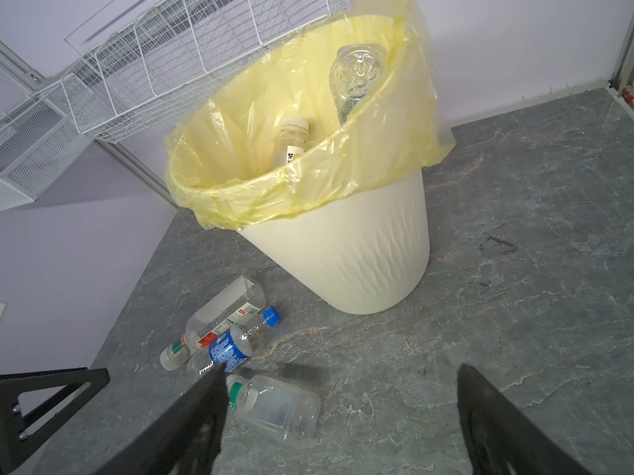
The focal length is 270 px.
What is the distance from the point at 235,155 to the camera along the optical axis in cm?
37.4

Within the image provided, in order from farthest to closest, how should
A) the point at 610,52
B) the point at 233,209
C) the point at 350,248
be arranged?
1. the point at 610,52
2. the point at 350,248
3. the point at 233,209

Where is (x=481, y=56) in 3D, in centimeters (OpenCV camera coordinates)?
(31.8, -32.9, 47.6)

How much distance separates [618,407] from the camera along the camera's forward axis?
9.62 inches

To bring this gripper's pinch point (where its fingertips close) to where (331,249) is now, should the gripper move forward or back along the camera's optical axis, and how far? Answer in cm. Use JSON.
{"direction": "forward", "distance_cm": 17.2}

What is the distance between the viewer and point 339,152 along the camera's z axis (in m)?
0.185

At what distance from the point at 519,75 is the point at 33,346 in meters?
1.133

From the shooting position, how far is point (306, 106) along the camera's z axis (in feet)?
1.325

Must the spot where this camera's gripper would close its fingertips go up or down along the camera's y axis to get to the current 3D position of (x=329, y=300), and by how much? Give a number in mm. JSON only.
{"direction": "down", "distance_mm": 38}

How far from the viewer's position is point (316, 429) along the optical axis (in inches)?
14.61

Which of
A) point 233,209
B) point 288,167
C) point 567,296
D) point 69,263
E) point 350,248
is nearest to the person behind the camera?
point 288,167

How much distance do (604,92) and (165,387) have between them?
0.958m

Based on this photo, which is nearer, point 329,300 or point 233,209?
point 233,209

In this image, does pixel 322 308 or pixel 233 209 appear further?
pixel 322 308

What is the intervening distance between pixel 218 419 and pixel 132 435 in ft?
1.895

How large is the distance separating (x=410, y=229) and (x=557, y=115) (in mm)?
414

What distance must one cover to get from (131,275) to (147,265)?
4.4 cm

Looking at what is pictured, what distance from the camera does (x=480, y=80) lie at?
20.03 inches

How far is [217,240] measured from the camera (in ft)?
2.370

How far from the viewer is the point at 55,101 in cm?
66.4

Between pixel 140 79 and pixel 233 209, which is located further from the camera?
pixel 140 79

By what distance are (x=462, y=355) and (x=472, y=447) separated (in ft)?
0.978

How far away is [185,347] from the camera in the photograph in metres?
0.507

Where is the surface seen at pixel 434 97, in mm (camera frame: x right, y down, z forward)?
(98, -109, 211)

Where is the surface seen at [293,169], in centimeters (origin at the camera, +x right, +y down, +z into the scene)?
(-1.5, -4.5, 18.6)

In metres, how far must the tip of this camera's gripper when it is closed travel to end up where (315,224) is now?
0.151

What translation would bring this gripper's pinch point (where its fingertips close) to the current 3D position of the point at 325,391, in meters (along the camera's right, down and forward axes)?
(0.007, 0.160, 0.296)
